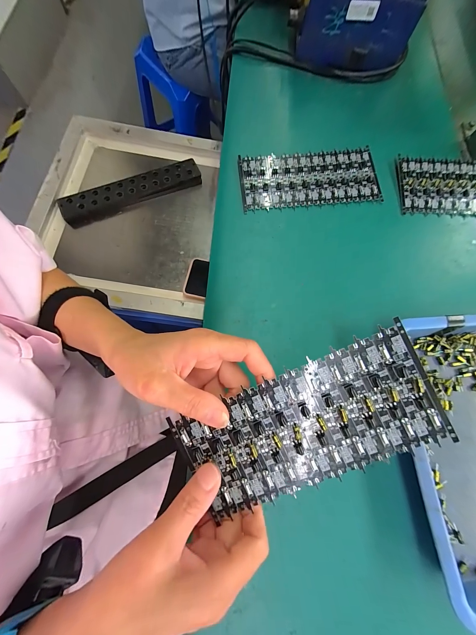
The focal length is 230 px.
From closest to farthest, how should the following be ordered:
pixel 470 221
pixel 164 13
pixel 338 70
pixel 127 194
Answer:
1. pixel 470 221
2. pixel 338 70
3. pixel 127 194
4. pixel 164 13

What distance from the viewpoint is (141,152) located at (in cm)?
54.6

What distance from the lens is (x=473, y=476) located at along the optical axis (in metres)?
0.198

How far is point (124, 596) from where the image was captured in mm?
115

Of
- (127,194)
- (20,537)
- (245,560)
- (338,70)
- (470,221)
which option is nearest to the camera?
(245,560)

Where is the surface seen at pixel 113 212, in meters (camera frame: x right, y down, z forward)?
(-0.259, -0.218, 0.488)

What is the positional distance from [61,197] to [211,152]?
0.333 meters

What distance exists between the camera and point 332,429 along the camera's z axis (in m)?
0.150

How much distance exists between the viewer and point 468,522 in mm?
190

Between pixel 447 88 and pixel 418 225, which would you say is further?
pixel 447 88

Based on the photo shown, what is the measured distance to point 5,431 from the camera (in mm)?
163

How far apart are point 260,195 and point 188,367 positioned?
0.727 feet

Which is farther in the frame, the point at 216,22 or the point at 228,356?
the point at 216,22

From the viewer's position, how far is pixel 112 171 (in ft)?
1.896

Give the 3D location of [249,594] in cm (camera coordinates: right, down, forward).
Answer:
(0.9, 20.9, 17.7)

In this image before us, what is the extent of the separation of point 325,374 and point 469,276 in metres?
0.247

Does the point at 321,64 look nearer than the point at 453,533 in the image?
No

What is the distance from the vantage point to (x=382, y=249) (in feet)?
0.937

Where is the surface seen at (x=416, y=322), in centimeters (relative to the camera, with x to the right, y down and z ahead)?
(16.1, 0.5, 21.0)

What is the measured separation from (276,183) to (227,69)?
11.71 inches

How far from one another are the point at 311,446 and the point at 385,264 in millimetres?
245

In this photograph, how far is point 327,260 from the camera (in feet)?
1.003

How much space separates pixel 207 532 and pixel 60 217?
57.5cm
